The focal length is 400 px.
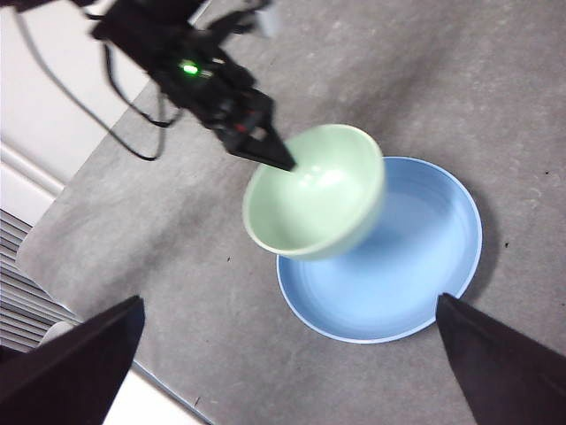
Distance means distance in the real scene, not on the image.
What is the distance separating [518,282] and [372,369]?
5.52 inches

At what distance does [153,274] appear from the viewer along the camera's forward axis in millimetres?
530

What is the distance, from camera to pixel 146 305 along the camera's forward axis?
505 mm

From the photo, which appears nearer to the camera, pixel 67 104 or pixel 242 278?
pixel 242 278

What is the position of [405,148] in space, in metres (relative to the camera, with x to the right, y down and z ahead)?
(0.131, -0.071, 0.452)

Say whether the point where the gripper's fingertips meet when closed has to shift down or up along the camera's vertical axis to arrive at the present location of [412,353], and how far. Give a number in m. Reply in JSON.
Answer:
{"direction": "down", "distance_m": 0.090}

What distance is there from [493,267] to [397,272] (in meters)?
0.080

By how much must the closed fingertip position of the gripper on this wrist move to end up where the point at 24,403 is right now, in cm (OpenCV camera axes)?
(-5.1, 0.7, -4.8)

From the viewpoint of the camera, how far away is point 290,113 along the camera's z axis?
579mm

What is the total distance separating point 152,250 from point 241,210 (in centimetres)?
14.5

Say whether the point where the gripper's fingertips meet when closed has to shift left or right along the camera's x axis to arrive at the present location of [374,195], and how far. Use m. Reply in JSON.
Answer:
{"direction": "right", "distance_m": 0.070}

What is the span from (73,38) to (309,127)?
964mm

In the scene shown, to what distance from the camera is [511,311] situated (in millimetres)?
319

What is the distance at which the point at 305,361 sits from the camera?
1.226ft

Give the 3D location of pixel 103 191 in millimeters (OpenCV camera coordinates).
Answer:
(-324, -34, 698)

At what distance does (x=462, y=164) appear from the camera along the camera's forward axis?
1.339ft

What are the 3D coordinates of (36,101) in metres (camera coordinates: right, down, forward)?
(-0.742, -0.322, 1.173)

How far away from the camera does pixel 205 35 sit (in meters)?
0.334

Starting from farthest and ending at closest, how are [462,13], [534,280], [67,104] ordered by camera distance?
[67,104]
[462,13]
[534,280]

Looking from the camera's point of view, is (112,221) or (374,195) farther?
(112,221)

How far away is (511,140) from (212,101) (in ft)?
0.957

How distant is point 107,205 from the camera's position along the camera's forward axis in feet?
2.195

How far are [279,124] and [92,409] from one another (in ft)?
1.683

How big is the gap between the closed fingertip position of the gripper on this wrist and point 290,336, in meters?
0.286

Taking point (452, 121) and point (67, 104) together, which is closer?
point (452, 121)

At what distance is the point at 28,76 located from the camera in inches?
44.55

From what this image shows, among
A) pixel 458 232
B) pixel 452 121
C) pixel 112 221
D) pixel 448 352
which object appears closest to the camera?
pixel 448 352
